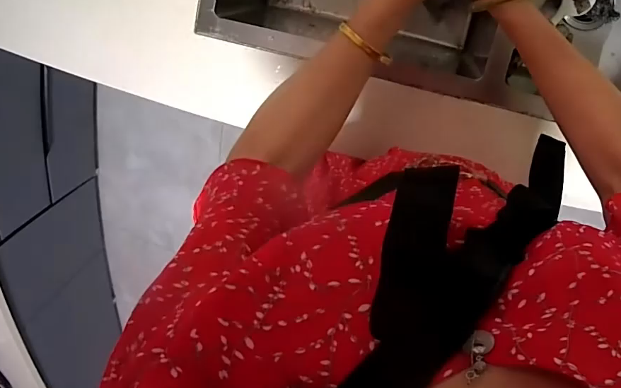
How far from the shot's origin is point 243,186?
0.313 meters

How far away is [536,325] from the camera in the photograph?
0.601 ft

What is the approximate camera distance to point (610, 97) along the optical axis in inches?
10.92

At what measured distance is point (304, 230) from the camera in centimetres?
24.5

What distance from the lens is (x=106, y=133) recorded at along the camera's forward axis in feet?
5.345

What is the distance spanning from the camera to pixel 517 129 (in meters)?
0.502

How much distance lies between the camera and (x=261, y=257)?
8.82 inches

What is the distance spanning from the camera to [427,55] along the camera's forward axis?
0.664 meters
